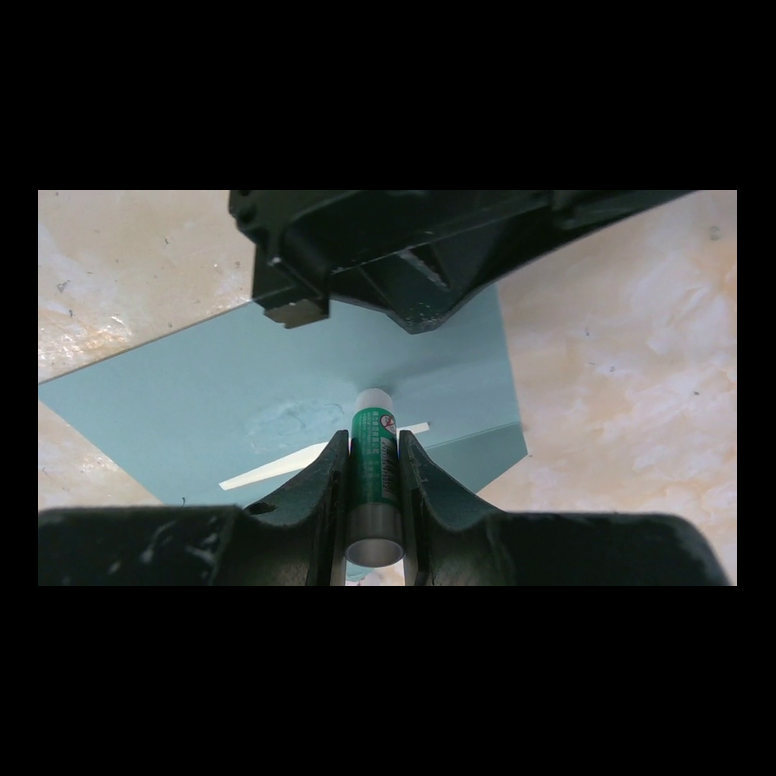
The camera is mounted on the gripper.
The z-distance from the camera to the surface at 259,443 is 19.6 centimeters.
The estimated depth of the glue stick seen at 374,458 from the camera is 12.9 centimeters.
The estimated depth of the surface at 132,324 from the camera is 15.3 centimeters.
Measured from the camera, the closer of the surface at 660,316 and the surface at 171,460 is the surface at 660,316.
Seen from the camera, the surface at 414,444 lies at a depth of 12.7 centimeters.
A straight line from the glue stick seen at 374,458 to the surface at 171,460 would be 14.0 centimeters long.
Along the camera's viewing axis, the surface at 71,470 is 20.4 centimeters out.
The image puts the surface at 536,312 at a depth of 15.7 centimeters.
